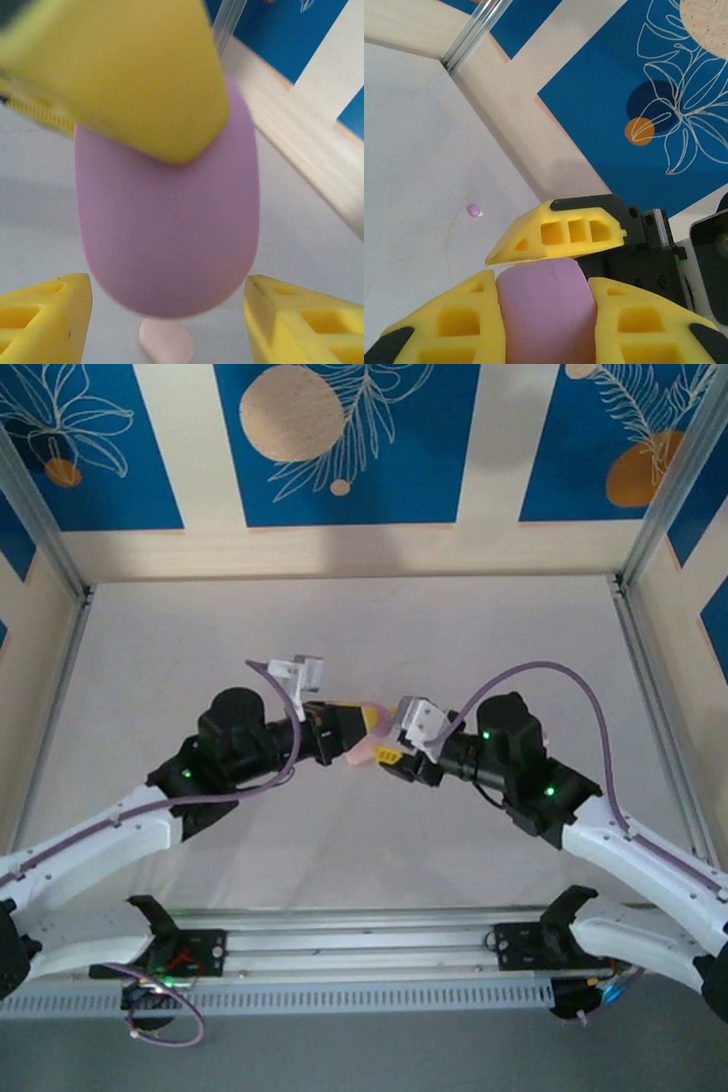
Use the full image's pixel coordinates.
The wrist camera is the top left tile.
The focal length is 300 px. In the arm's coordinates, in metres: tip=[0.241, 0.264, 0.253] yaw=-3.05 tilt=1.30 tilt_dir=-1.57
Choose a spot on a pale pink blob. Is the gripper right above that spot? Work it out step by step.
Pale pink blob: pixel (165, 343)
Spot straight below the gripper: (168, 288)
Gap right in the picture: about 0.075 m
Gap up in the picture: about 0.067 m, after correcting for the viewing angle (in raw pixels, the point is below the landing spot)
Picture right, in the arm's axes = (cos(yaw), sin(yaw)) = (cos(-3.05), sin(-3.05)) = (-0.996, -0.091)
Picture up, in the arm's axes = (-sin(yaw), cos(yaw)) = (0.091, -0.996)
Move = gap right * picture right + gap up * picture up = 0.075 * (-0.996, -0.091) + 0.067 * (0.091, -0.996) = (-0.069, -0.074) m
Goal = tip + move = (0.241, 0.264) + (-0.069, -0.074) = (0.172, 0.190) m
Length of the move = sqrt((-0.069)^2 + (-0.074)^2) = 0.101 m
Lined up (within 0.02 m)? 0.101 >= 0.02, so no
